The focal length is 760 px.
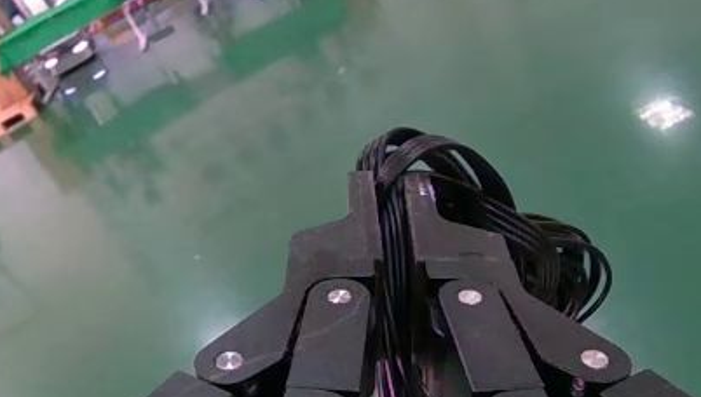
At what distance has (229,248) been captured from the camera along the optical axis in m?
2.75

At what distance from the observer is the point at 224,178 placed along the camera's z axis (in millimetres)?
3285

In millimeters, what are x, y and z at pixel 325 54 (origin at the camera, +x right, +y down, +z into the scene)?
(-139, -781, 4124)

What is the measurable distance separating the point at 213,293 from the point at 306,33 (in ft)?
8.08

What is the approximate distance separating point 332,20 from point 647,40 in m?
2.25

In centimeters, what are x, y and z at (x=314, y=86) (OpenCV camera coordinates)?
(-17.9, -56.0, 377.7)

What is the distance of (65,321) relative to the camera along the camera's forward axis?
9.133 ft

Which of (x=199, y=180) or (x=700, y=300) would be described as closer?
(x=700, y=300)

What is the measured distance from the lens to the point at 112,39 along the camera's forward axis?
6981 mm

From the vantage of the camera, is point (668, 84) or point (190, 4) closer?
point (668, 84)

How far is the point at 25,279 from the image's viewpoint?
325.1cm

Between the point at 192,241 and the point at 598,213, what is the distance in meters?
1.53

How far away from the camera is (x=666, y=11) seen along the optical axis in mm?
2901

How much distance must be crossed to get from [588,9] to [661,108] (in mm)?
988

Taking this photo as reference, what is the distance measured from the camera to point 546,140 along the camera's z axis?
2.49 m

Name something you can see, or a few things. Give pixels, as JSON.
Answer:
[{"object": "black cables", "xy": [510, 234]}]

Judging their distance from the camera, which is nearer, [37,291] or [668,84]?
[668,84]

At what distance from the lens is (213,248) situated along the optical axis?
279.6 cm
